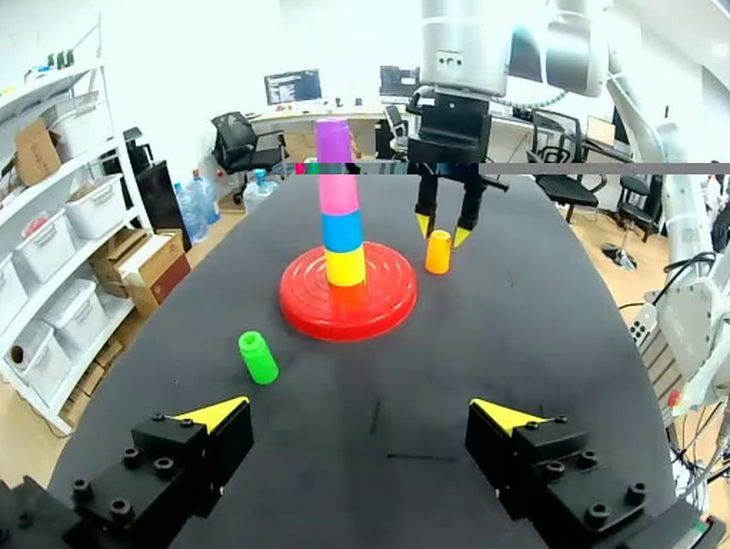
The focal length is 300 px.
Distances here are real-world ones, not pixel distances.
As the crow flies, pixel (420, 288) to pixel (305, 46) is 10 ft.
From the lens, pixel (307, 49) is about 7 ft away.
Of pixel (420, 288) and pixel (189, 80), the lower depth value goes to pixel (420, 288).
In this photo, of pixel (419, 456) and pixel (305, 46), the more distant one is pixel (305, 46).
